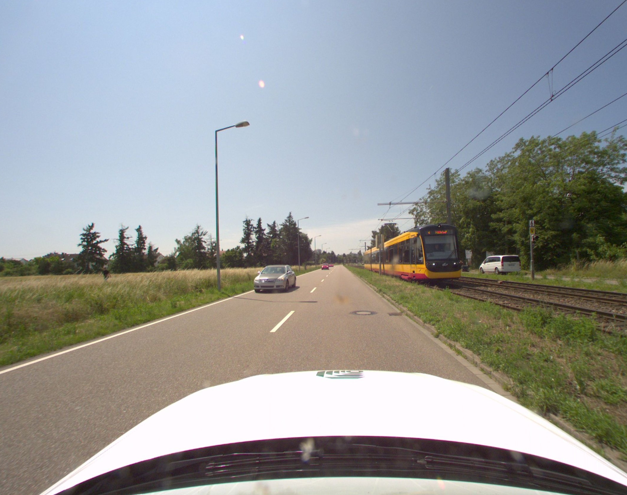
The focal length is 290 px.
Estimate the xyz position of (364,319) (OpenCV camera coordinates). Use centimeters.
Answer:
(143, 196, 776)

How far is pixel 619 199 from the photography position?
2243 cm

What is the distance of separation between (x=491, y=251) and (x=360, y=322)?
34.7 metres

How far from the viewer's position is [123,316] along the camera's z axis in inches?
319

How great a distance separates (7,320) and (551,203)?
3203cm

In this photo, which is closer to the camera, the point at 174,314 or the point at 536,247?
the point at 174,314

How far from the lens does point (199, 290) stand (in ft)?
48.4

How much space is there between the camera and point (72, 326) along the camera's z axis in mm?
6985

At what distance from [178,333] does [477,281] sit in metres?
18.5

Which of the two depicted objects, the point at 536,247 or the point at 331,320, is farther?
the point at 536,247

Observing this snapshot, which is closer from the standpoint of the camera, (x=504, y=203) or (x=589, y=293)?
(x=589, y=293)

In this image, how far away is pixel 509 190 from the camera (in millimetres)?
29579

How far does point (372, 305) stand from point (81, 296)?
9.67 m

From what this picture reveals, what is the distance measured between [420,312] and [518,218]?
25.4 meters

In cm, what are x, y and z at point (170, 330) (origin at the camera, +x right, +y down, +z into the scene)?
(-342, 199, 715)

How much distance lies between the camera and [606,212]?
2242cm

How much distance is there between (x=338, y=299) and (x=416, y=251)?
7.16 meters

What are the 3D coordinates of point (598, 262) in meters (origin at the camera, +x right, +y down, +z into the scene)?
(20.64, 1.06, 19.19)

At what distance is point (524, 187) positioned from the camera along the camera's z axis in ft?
77.0

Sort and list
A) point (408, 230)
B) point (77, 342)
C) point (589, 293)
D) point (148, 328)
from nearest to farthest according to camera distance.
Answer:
point (77, 342) → point (148, 328) → point (589, 293) → point (408, 230)

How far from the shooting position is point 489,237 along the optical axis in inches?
1297

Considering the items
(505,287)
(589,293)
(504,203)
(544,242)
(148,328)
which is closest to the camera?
(148,328)

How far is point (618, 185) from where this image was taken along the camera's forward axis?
22.7m
